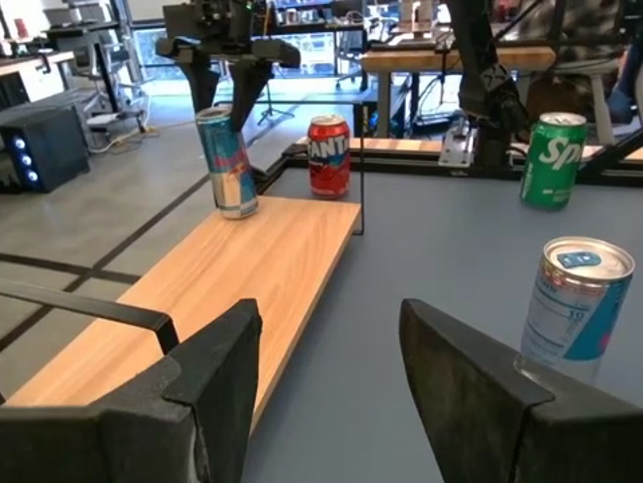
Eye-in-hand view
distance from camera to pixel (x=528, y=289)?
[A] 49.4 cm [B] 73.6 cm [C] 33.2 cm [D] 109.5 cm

A

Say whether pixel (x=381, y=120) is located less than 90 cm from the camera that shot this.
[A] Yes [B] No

B

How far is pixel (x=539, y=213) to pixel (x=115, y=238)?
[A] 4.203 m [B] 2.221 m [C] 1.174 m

B

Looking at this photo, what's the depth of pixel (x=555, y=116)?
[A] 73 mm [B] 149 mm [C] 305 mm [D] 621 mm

D

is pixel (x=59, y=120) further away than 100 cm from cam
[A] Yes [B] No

A

